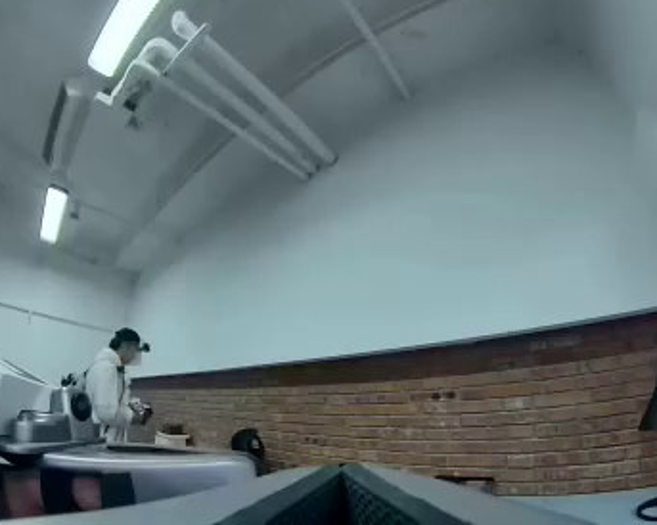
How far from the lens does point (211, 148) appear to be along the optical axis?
8.054ft

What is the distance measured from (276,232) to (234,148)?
35.64 inches

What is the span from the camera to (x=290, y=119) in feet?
6.024

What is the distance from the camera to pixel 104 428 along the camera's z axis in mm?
1430

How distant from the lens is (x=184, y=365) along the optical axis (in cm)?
241.7

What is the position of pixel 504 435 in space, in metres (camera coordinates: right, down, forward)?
(0.727, 0.681, 0.921)

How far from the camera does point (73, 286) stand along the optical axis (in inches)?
140.84

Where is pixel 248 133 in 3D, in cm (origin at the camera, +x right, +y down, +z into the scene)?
(-53.6, -88.0, 190.9)

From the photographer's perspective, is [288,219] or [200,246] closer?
[288,219]

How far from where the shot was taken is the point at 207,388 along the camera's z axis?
7.480 feet

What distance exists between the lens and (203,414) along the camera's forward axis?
2.197m

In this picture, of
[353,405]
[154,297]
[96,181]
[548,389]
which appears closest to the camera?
[548,389]

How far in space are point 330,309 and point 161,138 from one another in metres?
2.144

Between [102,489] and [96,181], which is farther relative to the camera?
[96,181]

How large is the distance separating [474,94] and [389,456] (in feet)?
6.774

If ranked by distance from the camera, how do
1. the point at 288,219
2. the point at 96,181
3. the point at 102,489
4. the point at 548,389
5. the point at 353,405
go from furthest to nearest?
the point at 96,181 > the point at 288,219 > the point at 353,405 > the point at 548,389 > the point at 102,489

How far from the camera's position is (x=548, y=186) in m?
1.098

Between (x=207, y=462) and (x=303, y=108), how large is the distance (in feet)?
7.731

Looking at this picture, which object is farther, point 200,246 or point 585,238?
point 200,246

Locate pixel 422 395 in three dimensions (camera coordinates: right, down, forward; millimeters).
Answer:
(441, 610, 1206)

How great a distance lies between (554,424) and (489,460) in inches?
12.10

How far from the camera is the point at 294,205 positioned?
2187 millimetres

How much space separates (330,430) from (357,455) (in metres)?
0.217
